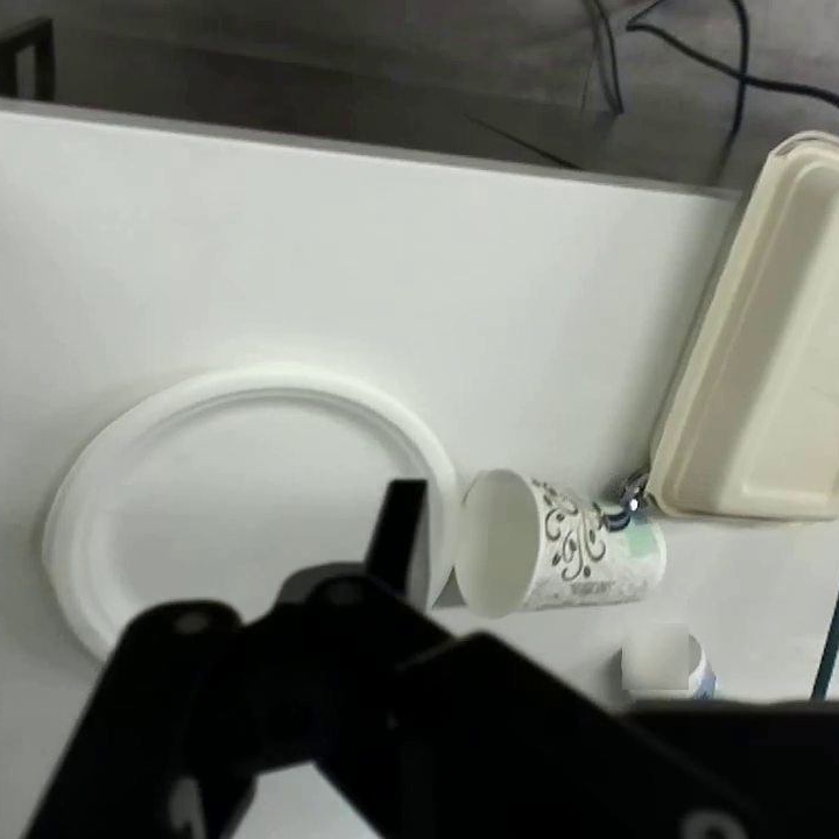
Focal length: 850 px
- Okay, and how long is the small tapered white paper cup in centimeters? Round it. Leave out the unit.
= 13
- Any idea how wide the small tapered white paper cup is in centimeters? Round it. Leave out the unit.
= 7
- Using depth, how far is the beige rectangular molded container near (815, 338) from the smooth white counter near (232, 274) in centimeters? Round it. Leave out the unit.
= 31
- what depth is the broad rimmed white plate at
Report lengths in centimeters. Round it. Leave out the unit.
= 47
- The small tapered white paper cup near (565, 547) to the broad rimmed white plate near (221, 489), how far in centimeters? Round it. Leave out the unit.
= 19
